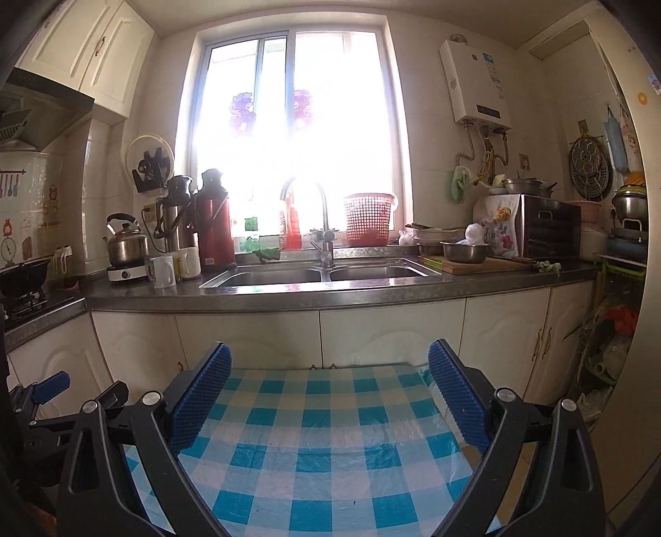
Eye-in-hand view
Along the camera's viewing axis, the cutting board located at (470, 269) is 0.688 m out.
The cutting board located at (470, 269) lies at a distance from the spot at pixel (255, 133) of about 1.166 m.
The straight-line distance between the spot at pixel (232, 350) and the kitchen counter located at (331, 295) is 0.308 m.
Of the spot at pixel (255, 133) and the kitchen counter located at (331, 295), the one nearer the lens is the kitchen counter located at (331, 295).
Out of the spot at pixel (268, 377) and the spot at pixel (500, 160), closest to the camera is the spot at pixel (268, 377).
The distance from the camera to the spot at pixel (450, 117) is 1.013 m.
